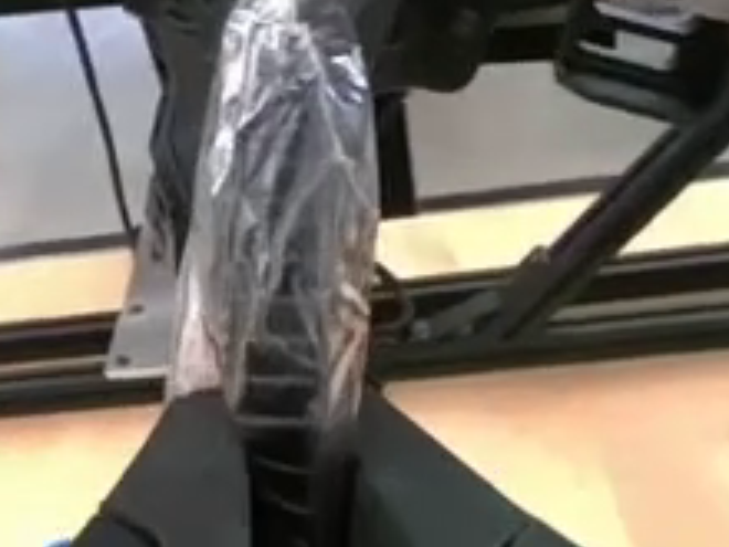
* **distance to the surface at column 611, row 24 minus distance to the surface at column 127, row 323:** -40.0 cm
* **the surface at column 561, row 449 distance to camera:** 55.0 cm
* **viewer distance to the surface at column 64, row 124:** 308.9 cm
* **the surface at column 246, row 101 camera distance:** 9.5 cm
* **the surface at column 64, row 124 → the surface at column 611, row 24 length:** 302.8 cm
